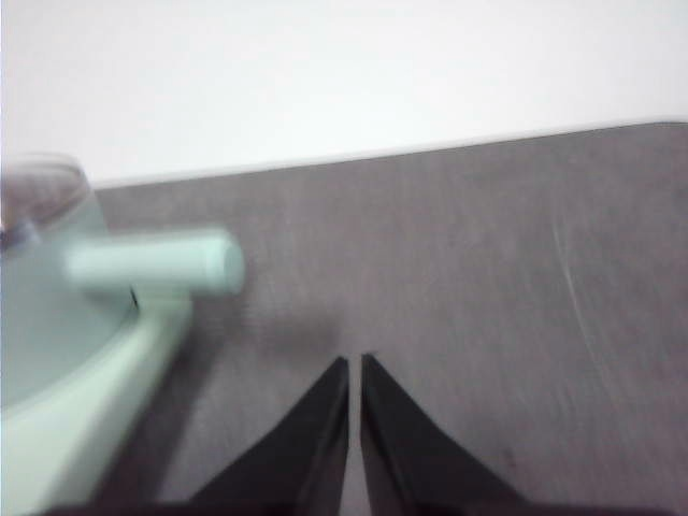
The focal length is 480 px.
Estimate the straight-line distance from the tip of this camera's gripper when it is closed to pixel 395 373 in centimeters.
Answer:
19.4

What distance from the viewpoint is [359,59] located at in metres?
0.646

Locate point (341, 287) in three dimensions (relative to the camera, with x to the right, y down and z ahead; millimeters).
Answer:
(-10, 26, 405)

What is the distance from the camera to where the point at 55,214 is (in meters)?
0.238

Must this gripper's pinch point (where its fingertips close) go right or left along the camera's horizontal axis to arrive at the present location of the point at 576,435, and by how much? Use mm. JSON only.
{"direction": "right", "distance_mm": 116}

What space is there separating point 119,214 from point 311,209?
0.820ft

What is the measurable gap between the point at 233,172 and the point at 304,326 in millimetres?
405

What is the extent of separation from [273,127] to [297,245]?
0.930 ft

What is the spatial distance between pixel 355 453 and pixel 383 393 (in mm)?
179

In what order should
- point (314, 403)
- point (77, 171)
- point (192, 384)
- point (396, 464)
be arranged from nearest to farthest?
point (396, 464), point (314, 403), point (77, 171), point (192, 384)

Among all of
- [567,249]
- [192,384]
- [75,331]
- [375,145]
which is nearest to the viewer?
[75,331]

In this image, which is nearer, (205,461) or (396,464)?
(396,464)

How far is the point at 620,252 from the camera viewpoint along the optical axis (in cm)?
39.8

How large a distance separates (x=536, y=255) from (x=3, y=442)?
1.242ft

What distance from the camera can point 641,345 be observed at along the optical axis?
0.305m

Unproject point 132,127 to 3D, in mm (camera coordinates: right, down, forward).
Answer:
(-319, -187, 706)

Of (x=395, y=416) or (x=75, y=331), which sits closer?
(x=395, y=416)

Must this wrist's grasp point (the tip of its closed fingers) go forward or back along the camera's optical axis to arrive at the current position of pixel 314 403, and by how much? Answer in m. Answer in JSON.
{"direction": "back", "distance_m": 0.028}

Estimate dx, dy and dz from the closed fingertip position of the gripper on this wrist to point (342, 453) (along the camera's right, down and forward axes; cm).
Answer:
(-0.3, 1.3, -1.7)

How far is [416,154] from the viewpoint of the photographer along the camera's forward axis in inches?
26.61

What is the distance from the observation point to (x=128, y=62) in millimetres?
662

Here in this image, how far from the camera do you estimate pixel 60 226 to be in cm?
24.0

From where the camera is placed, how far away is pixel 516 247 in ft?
1.396

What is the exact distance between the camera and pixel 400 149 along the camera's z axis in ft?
2.300

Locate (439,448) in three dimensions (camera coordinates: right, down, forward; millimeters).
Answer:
(14, 31, 79)

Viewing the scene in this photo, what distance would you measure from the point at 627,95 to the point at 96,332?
0.684 m

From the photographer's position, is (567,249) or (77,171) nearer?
(77,171)
